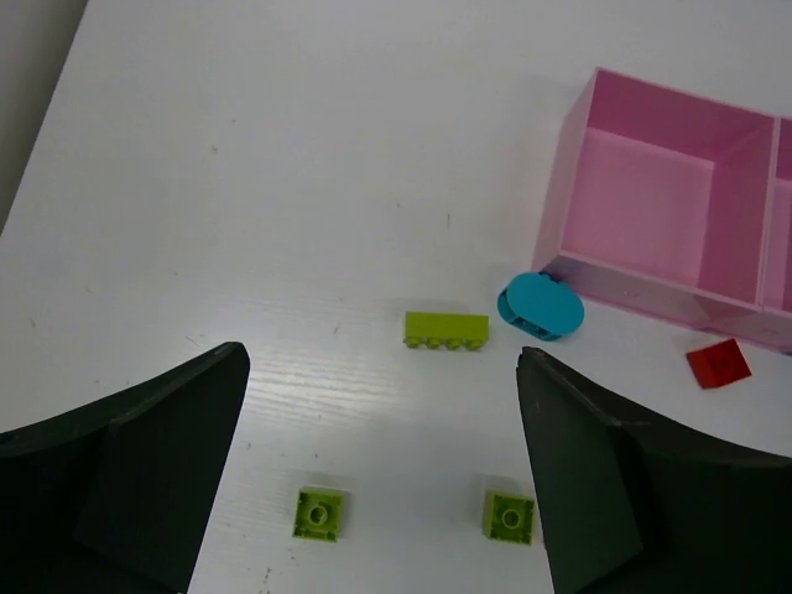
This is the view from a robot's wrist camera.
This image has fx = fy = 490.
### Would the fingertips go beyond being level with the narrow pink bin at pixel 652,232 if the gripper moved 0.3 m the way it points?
yes

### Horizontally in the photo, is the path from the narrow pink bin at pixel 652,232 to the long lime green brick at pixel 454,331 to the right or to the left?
left

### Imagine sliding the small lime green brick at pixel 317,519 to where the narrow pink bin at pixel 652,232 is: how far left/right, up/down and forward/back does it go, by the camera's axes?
0.282 m to the right, 0.216 m up and 0.083 m forward

